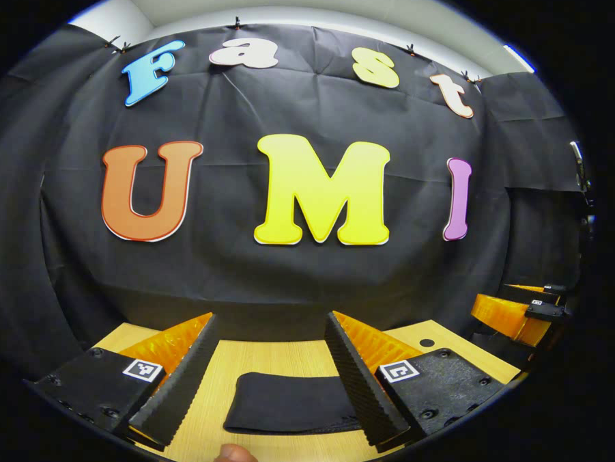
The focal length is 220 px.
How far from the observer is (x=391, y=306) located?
59.3cm

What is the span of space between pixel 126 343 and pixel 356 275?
678 millimetres

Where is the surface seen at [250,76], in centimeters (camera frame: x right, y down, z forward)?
(-11.8, -41.3, 37.6)

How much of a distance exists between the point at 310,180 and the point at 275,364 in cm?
51.7

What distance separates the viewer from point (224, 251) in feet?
1.436

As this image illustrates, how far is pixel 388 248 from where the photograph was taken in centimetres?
52.9

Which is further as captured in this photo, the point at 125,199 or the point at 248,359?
the point at 248,359

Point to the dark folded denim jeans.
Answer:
(290,404)

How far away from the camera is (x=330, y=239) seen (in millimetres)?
486

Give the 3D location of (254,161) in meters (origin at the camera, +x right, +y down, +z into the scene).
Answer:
(-0.107, -0.166, 0.427)

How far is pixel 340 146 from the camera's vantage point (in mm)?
465

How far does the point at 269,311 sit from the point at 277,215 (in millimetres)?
269

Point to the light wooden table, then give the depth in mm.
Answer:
(253,358), 473 mm

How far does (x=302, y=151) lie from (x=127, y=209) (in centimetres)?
42.1

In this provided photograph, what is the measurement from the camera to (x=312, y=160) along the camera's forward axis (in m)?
0.449

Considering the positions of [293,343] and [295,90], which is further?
[293,343]

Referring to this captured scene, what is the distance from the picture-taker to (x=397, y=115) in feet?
1.621

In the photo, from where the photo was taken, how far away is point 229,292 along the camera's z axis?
458 mm
